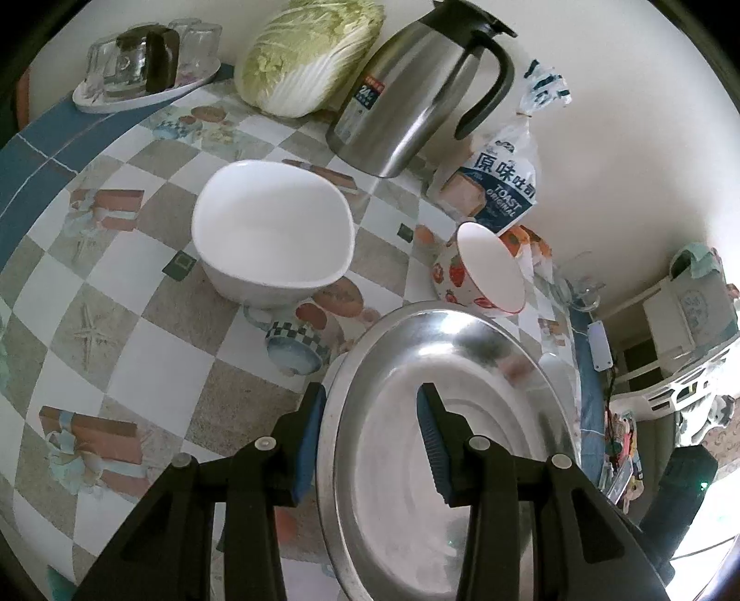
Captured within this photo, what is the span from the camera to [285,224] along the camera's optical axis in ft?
0.76

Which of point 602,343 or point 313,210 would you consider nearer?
point 313,210

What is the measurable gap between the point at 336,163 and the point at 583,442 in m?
0.61

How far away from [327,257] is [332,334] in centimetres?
6.2

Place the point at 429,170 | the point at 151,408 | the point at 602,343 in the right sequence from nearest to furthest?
1. the point at 151,408
2. the point at 429,170
3. the point at 602,343

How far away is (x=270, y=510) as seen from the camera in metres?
0.06

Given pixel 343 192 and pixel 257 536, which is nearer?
pixel 257 536

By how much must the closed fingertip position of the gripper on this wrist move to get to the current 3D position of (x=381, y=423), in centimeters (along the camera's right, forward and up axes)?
(0.8, 3.5, -3.0)

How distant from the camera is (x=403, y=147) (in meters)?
0.32

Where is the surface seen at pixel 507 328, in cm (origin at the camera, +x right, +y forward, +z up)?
(18.7, 35.4, -1.5)

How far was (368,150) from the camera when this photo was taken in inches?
12.45

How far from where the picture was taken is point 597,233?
0.46 metres

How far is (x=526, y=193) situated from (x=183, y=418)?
438mm

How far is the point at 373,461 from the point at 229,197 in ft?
0.67

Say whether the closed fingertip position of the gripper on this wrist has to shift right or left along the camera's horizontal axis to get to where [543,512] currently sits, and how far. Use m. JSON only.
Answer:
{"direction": "right", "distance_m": 0.049}

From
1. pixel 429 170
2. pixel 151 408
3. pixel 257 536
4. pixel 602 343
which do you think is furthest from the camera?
pixel 602 343

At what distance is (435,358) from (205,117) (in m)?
0.38

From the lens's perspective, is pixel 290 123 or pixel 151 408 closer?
pixel 151 408

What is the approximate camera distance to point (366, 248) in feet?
0.93

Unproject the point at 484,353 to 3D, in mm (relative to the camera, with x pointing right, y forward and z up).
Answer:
(94, 217, -29)

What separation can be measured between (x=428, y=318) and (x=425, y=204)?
0.825 feet

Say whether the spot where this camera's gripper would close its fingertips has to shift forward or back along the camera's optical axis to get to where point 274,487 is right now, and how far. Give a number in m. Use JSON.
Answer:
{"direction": "back", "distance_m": 0.065}

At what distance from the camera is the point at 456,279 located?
0.26m

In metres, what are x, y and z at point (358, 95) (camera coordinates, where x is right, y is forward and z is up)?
(-0.012, 0.264, 0.268)

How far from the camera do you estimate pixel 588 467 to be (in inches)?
14.09

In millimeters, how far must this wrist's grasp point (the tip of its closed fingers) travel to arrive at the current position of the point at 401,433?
57

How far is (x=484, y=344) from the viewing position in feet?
0.70
